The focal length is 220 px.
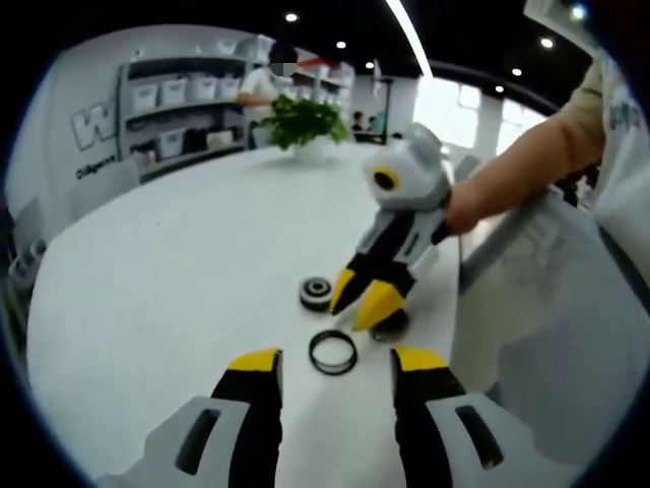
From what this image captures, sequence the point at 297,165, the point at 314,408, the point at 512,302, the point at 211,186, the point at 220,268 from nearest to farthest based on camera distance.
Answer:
1. the point at 314,408
2. the point at 220,268
3. the point at 211,186
4. the point at 297,165
5. the point at 512,302

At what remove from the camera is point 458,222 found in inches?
8.55

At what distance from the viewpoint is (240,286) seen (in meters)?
0.257

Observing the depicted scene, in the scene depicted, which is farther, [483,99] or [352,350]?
[483,99]

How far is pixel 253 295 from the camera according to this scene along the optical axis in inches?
9.71

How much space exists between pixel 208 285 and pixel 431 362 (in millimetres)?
270

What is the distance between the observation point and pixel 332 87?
328.8cm

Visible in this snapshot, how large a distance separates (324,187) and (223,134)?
7.298 ft

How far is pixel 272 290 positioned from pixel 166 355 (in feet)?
0.510

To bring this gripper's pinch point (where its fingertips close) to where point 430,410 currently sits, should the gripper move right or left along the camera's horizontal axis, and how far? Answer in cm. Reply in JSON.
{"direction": "right", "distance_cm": 2.9}

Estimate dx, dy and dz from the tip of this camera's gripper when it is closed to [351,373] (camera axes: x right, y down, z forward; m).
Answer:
(0.014, 0.055, 0.059)

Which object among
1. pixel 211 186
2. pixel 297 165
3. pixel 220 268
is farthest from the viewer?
pixel 297 165

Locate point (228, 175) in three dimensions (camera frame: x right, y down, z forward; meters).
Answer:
(-0.389, -0.277, 0.703)

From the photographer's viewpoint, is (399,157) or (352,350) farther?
(352,350)

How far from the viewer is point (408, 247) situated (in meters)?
0.185

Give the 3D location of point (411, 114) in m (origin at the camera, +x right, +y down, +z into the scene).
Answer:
(1.769, -3.024, 3.903)

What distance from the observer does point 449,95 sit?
335.7 cm

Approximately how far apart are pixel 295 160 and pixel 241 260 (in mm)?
749

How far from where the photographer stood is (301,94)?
2.734 m

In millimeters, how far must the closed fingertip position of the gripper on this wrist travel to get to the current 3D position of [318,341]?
92

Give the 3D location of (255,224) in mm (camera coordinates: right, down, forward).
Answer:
(-148, -49, 394)

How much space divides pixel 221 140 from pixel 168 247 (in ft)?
7.707

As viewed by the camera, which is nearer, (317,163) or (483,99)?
(317,163)

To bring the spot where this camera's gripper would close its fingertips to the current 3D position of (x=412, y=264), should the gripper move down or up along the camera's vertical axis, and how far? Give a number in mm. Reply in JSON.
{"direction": "up", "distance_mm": 46}

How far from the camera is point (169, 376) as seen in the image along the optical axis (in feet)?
0.455

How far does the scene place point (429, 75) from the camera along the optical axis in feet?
10.853

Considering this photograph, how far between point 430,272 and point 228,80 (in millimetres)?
2519
